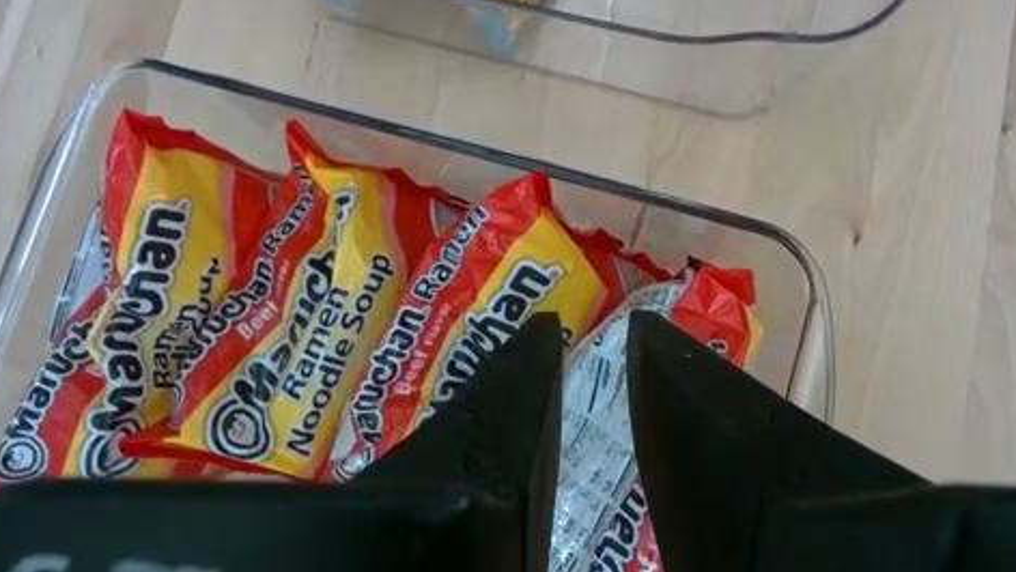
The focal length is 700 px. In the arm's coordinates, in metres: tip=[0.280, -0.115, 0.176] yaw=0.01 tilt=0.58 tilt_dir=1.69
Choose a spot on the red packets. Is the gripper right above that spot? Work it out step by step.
Red packets: pixel (306, 327)
Spot straight below the gripper: (585, 354)
Error right in the image ≈ -0.090 m
Error up in the image ≈ 0.009 m
Image right, in the arm's axes = (cos(yaw), sin(yaw)) = (cos(0.01), sin(0.01)) = (1.000, 0.010)
Image up, in the arm's axes = (-sin(yaw), cos(yaw)) = (-0.010, 1.000)
Move = error right · image right + error up · image up = -0.090 · (1.000, 0.010) + 0.009 · (-0.010, 1.000) = (-0.090, 0.008) m
New position = tip + move = (0.280, -0.115) + (-0.090, 0.008) = (0.190, -0.107) m
Length of the move = √((-0.090)² + 0.008²) = 0.090 m
Lined up (within 0.02 m)? 0.090 ≥ 0.02, so no
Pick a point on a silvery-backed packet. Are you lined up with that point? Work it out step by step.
Silvery-backed packet: pixel (588, 446)
Spot straight below the gripper: (585, 354)
Error right in the image ≈ 0.001 m
Error up in the image ≈ -0.026 m
Image right, in the arm's axes = (cos(yaw), sin(yaw)) = (cos(0.01), sin(0.01)) = (1.000, 0.010)
Image up, in the arm's axes = (-sin(yaw), cos(yaw)) = (-0.010, 1.000)
Move = error right · image right + error up · image up = 0.001 · (1.000, 0.010) + (-0.026) · (-0.010, 1.000) = (0.001, -0.026) m
New position = tip + move = (0.280, -0.115) + (0.001, -0.026) = (0.281, -0.141) m
Length of the move = √(0.001² + (-0.026)²) = 0.026 m
Lined up (within 0.02 m)? 0.026 ≥ 0.02, so no
